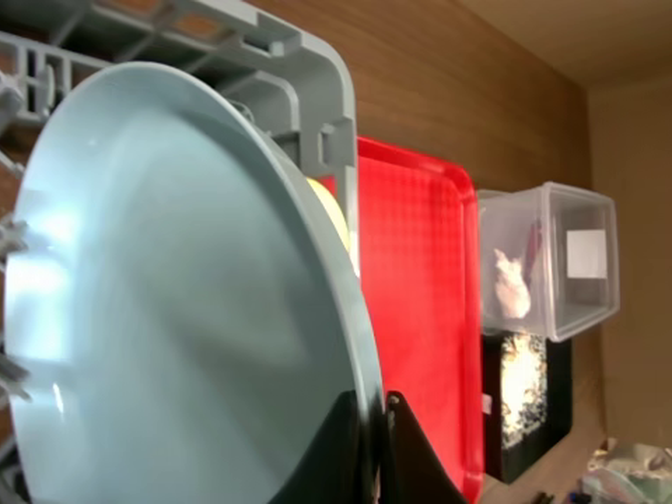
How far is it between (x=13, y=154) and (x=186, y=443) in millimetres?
170

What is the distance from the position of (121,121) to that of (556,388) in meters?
0.75

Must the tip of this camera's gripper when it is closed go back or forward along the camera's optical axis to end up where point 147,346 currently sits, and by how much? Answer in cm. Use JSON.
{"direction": "forward", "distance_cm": 7.6}

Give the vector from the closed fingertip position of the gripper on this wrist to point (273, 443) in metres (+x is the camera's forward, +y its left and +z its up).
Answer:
(0.034, 0.025, -0.020)

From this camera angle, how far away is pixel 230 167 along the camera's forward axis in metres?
0.13

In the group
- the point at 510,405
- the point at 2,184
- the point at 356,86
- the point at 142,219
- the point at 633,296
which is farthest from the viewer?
the point at 633,296

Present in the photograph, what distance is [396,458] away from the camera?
65mm

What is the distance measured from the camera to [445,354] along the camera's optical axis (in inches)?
19.90

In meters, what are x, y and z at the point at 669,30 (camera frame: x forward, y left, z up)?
(0.665, -0.525, 0.349)

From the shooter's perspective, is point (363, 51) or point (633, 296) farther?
point (633, 296)

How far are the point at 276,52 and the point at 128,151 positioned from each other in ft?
0.41

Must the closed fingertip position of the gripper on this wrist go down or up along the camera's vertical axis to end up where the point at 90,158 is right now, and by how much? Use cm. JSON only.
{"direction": "up", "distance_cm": 6.7}

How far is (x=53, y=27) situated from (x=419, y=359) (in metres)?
0.40

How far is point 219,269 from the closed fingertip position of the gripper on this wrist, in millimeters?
69

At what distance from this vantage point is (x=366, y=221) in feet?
1.38

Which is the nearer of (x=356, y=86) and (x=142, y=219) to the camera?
(x=142, y=219)

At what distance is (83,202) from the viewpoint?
17.9 centimetres

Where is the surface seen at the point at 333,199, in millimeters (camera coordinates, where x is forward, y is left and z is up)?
(251, 1, 29)

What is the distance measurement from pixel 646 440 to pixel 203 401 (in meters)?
1.10

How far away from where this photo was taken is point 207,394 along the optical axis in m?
0.15

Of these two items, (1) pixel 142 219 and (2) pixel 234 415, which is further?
(1) pixel 142 219

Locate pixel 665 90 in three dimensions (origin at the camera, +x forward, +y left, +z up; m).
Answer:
(0.847, -0.659, 0.324)

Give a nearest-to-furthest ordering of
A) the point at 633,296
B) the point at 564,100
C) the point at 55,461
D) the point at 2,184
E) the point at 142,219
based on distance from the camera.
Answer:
the point at 142,219
the point at 55,461
the point at 2,184
the point at 564,100
the point at 633,296

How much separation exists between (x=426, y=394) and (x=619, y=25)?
61.7 centimetres

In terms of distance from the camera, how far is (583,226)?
2.361 feet

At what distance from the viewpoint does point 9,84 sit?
0.16 m

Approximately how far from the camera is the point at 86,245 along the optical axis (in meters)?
0.19
